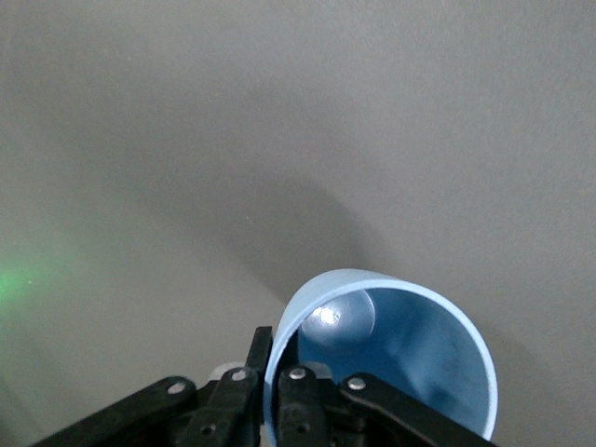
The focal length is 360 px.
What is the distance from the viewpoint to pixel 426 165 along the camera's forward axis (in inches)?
8.00

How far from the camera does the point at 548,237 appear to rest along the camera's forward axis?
0.610ft

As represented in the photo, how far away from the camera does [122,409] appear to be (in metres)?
0.102

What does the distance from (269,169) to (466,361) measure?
0.535 ft

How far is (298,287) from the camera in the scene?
25.7 cm

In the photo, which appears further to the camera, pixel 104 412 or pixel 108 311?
pixel 108 311

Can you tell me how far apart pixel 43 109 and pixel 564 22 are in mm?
393

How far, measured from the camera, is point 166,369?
0.337 meters

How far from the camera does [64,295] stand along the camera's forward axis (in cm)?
38.0

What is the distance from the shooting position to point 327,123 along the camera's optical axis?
22.2 centimetres

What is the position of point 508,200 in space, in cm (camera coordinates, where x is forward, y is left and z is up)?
(19.0, -11.0, 1.4)

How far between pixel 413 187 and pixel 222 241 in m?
0.146

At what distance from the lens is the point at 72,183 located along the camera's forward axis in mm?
334

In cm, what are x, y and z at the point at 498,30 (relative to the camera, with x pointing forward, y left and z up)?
(17.6, -9.7, 9.7)

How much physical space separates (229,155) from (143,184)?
0.090m

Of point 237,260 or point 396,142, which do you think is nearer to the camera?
point 396,142

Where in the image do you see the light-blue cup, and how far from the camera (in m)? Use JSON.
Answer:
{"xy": [420, 358], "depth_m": 0.172}
